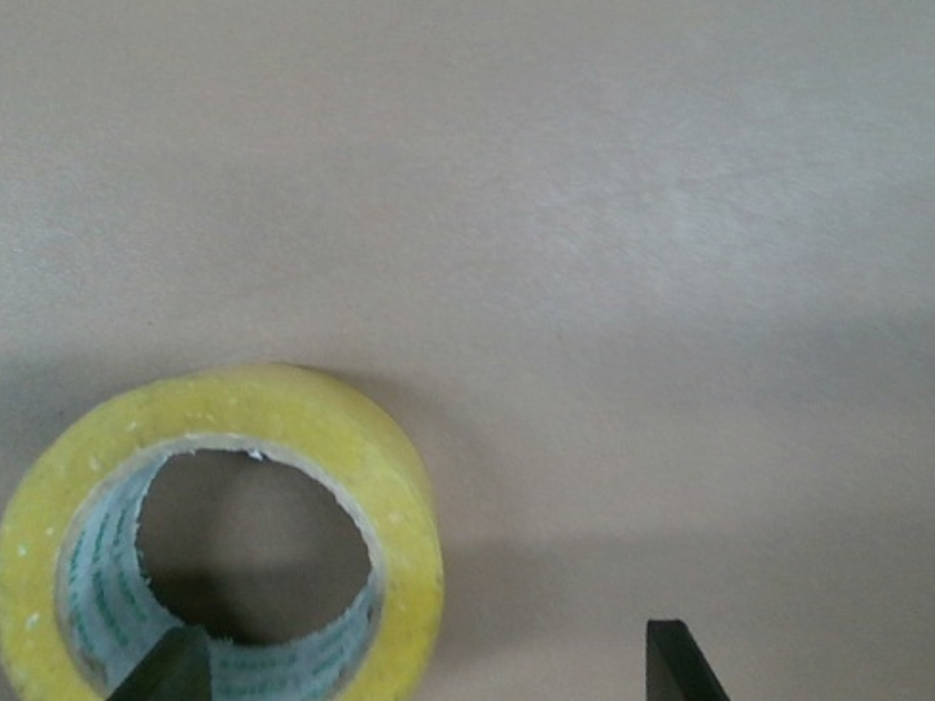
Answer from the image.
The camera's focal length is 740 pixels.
The tape at pixel (x=217, y=577) lies roughly 3.8 inches from the fingertips.
